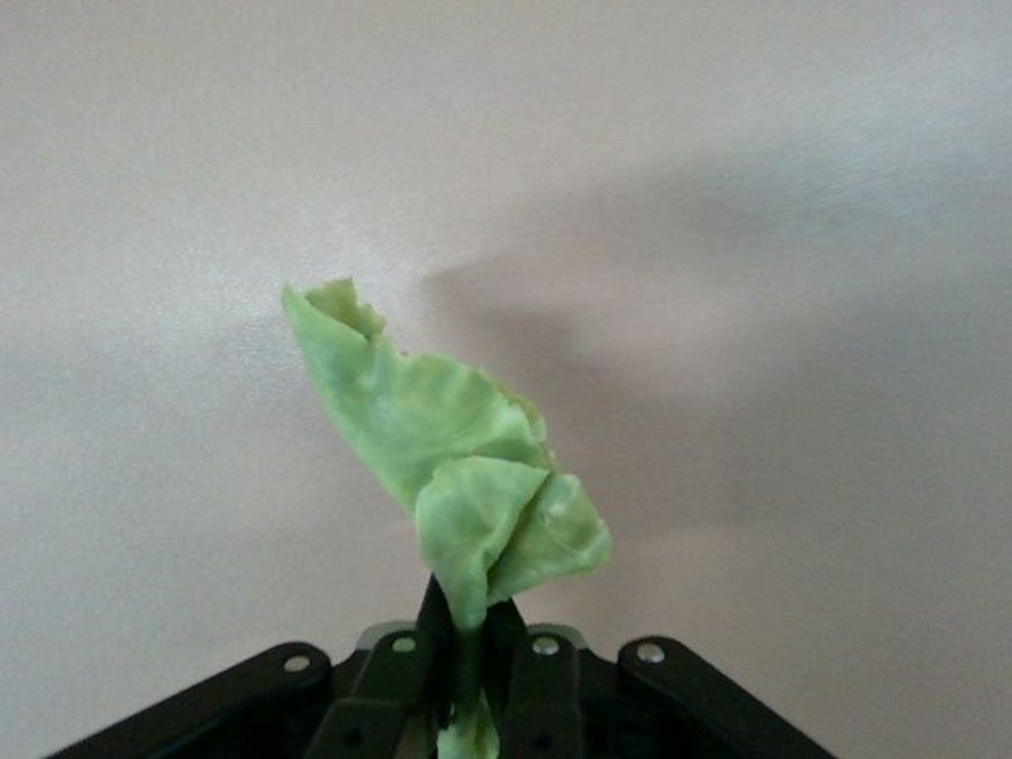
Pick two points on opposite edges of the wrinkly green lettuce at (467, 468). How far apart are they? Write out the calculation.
Real span ≈ 7.1 cm
Edges: (369, 305), (537, 584)
Apparent span = sqrt((537 - 369)^2 + (584 - 305)^2) = 326 px
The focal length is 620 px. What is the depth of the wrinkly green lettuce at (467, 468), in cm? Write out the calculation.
Depth = focal length * real span / apparent span = 620 * 7.1 / 326 = 13.5 cm
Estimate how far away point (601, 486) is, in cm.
21.0
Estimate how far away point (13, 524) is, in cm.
22.4
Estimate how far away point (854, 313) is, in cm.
19.5
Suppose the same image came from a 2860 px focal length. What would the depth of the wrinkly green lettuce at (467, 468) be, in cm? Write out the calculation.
Depth = focal length * real span / apparent span = 2860 * 7.1 / 326 = 62.3 cm
